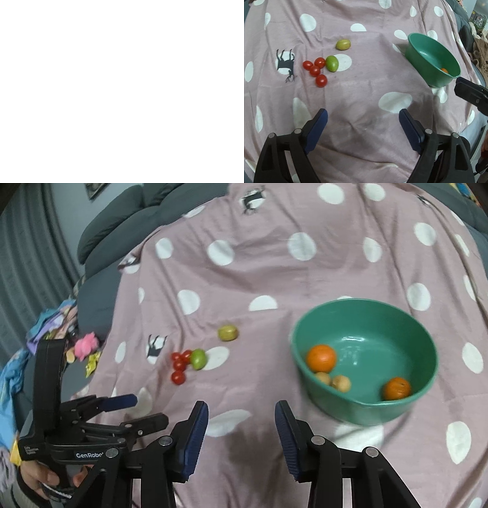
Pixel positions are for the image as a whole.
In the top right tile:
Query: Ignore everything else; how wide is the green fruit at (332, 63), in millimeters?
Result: Roughly 34 mm.
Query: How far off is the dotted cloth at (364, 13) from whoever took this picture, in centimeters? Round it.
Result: It's 35 cm away.
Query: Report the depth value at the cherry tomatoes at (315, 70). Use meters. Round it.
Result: It's 0.23 m away.
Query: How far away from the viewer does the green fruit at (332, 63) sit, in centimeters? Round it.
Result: Estimated at 24 cm.
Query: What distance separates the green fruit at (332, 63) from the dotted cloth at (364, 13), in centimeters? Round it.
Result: My estimate is 26 cm.
